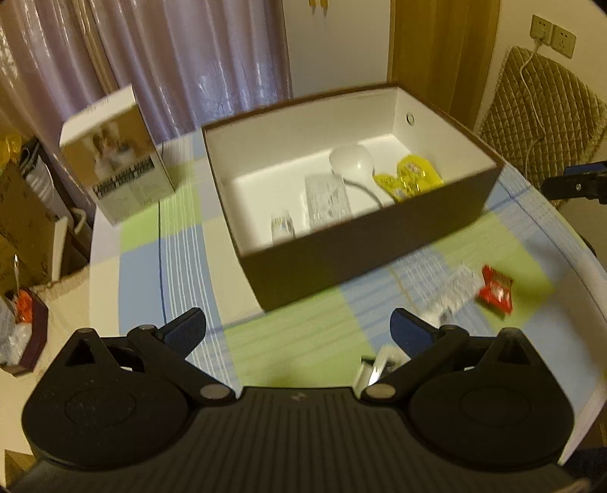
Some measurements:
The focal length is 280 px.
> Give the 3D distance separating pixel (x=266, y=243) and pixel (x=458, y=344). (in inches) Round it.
About 12 in.
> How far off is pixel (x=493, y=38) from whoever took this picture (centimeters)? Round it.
About 61 cm.
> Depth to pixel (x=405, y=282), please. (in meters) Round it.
About 0.32 m.
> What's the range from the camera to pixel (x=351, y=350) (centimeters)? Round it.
About 28 cm.
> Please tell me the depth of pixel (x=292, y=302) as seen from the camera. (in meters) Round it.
About 0.31 m.
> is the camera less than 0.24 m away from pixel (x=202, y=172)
No.
